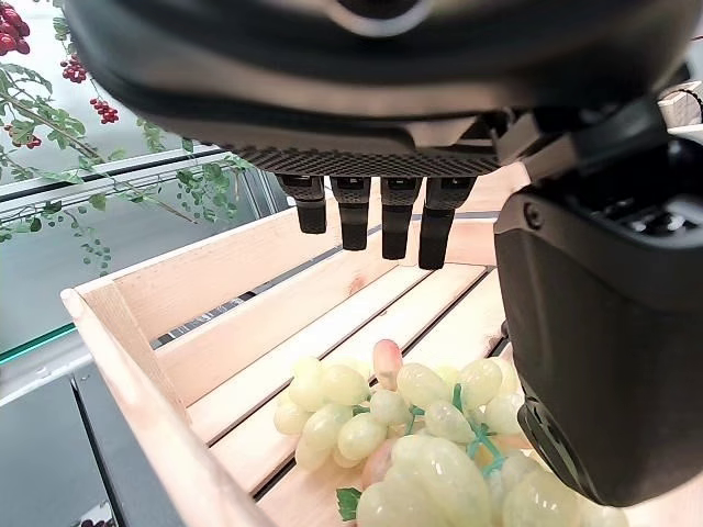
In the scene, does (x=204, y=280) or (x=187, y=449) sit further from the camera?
(x=204, y=280)

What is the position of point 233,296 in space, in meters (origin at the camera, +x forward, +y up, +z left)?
(0.316, -0.020, 0.128)

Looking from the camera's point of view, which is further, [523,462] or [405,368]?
[405,368]

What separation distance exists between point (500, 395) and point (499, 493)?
0.057 metres

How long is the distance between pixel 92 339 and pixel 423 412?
0.191m

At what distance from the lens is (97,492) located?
26.4cm

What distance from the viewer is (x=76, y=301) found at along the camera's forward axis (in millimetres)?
229

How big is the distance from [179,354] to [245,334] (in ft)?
0.195

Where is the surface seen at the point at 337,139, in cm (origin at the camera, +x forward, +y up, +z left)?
(6.3, 2.6, 0.6)

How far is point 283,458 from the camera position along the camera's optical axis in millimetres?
234

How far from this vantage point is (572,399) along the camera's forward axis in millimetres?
73

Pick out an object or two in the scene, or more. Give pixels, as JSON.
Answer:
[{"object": "green grapes", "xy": [430, 428]}]

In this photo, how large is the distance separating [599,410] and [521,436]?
116mm

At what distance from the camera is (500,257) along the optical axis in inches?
3.17

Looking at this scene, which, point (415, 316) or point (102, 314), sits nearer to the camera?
point (102, 314)

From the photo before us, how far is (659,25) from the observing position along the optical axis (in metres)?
0.041

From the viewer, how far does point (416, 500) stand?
13.1 cm

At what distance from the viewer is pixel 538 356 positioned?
0.077m
